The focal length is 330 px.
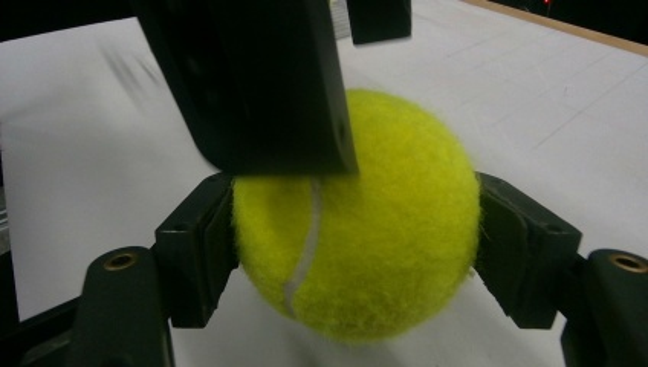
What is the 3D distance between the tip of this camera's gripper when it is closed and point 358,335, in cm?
5.3

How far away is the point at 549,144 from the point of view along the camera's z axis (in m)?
0.217

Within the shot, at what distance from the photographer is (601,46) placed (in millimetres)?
331

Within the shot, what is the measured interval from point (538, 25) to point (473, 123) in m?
0.240

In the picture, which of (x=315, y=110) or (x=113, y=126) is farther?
(x=113, y=126)

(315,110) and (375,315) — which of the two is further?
(375,315)

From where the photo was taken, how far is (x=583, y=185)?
0.190 metres

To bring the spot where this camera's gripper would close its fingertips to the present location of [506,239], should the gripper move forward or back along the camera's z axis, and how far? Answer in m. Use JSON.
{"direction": "back", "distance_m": 0.042}

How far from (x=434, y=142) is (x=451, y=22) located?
377 millimetres

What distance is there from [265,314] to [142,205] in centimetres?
9.1

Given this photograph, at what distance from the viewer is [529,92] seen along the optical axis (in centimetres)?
26.4

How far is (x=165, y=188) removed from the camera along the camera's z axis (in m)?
0.182

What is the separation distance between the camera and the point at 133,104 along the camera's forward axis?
240 millimetres

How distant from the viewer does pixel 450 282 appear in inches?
2.55

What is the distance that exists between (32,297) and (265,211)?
0.140m

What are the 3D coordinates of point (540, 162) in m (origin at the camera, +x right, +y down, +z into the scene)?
(0.134, -0.013, 0.203)

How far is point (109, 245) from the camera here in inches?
6.11

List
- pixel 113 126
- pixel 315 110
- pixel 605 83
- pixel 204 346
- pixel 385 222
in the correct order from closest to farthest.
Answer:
pixel 315 110, pixel 385 222, pixel 204 346, pixel 113 126, pixel 605 83

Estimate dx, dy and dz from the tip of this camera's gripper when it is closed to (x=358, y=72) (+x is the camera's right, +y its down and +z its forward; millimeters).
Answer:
(21, -100, 169)

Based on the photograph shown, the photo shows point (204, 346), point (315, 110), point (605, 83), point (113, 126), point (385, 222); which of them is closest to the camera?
point (315, 110)

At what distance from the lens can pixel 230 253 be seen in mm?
79

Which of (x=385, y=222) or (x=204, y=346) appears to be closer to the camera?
(x=385, y=222)

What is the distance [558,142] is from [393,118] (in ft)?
0.696

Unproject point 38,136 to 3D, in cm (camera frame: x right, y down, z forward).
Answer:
(-18.3, -3.0, 21.2)

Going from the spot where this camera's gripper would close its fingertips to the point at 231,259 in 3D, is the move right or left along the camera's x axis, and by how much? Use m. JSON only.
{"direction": "left", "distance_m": 0.031}

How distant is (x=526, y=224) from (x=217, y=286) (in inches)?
2.56

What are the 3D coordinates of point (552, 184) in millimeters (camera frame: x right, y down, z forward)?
(132, 1, 191)
